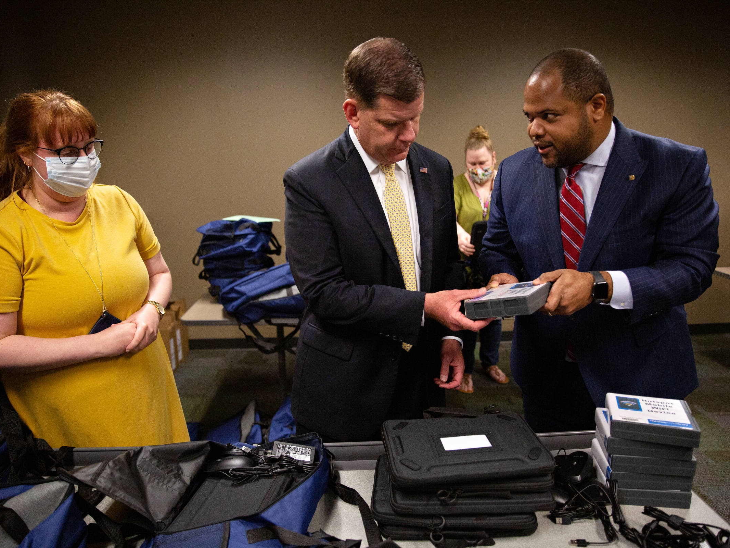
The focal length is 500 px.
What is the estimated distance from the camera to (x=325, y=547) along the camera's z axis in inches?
36.3

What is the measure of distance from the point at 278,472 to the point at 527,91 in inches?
46.0

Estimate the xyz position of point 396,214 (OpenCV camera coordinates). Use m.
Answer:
(0.09, -0.17, 1.46)

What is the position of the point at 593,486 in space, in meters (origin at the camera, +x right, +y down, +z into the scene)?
(0.50, 0.46, 1.09)

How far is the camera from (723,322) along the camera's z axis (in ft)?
15.7

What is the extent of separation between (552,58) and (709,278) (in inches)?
28.3

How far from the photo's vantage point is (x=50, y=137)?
4.38 ft

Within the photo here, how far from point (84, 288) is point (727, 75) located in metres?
5.16

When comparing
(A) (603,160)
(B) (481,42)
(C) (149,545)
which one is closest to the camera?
(C) (149,545)

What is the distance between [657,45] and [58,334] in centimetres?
482

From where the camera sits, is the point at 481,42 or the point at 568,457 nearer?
the point at 568,457

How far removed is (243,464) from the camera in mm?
1139

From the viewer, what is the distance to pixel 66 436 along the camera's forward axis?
1384 millimetres

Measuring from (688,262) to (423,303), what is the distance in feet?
2.31

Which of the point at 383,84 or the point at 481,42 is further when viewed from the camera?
the point at 481,42

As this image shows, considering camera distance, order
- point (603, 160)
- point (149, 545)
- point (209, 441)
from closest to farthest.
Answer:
point (149, 545) → point (209, 441) → point (603, 160)

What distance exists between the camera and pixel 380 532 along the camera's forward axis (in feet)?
3.34

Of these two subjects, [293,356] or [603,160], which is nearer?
[603,160]

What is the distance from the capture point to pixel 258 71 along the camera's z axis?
4.17 meters

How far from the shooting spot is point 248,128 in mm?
4277

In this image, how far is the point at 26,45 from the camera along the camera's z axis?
12.8 ft

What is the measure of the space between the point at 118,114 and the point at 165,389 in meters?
3.38

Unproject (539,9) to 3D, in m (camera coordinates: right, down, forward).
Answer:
(1.45, -2.18, 4.13)
